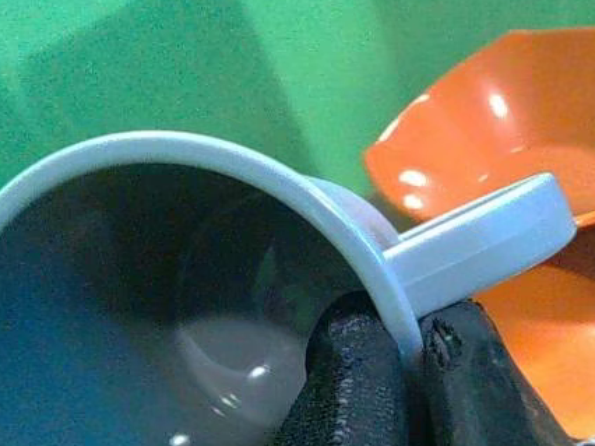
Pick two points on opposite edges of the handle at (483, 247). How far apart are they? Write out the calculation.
Actual size ≈ 1.3 cm
Edges: (465, 206), (498, 282)
Size in pixels = √((498 - 465)² + (282 - 206)²) = 83 px
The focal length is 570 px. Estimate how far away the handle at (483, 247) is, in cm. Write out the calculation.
Depth = focal length · actual size / size in pixels = 570 · 1.3 / 83 = 8.9 cm
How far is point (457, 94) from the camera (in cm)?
38.8
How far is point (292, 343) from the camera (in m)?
0.142
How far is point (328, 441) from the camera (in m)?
0.061
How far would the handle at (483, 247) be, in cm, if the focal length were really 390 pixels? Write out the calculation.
Depth = focal length · actual size / size in pixels = 390 · 1.3 / 83 = 6.1 cm
